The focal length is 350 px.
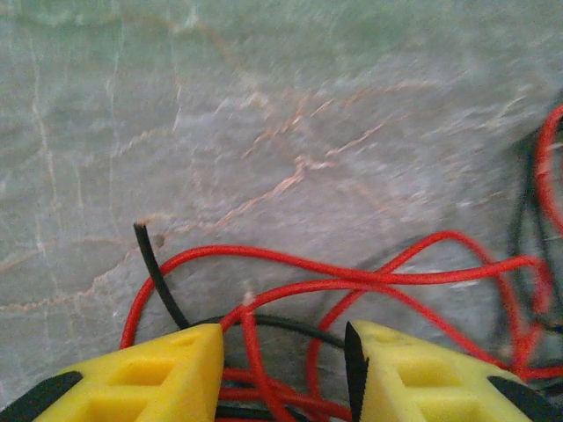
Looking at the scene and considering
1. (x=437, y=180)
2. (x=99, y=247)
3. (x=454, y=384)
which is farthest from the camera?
(x=437, y=180)

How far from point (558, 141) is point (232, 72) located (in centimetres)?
14.1

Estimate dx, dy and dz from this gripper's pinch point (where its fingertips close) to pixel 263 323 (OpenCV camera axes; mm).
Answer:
(-6, 2, 20)

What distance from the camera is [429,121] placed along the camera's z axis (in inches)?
5.44

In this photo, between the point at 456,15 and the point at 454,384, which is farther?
the point at 456,15

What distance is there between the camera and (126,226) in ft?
0.37

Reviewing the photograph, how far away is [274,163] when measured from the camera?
12.4 centimetres

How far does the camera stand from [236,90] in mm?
126

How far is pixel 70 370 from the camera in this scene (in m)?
0.07

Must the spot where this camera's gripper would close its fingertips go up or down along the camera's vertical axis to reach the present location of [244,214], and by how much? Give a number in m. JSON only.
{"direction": "up", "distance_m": 0.034}

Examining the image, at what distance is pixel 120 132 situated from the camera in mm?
116

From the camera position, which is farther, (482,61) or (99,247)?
(482,61)

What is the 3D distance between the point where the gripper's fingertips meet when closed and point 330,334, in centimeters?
2.8

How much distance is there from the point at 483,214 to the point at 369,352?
0.10 metres

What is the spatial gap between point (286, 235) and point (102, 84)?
0.267ft

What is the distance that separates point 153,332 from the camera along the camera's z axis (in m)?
0.11

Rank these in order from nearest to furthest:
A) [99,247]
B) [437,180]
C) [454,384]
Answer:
[454,384], [99,247], [437,180]

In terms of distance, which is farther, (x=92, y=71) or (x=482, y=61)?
(x=482, y=61)

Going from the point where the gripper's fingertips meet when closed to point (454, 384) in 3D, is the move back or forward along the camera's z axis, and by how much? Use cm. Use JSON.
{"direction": "back", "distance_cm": 3.1}

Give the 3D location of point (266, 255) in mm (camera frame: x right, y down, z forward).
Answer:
(-4, 15, 116)

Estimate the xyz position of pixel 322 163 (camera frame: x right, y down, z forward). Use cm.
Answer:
(1.7, -1.8, 12.7)

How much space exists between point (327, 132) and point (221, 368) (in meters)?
0.09

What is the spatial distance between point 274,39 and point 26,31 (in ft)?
0.28

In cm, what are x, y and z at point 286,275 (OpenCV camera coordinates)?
(0.3, 2.2, 11.9)

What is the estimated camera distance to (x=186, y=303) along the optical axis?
11.2 cm

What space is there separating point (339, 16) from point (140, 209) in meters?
0.11

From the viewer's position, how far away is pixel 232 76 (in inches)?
4.97
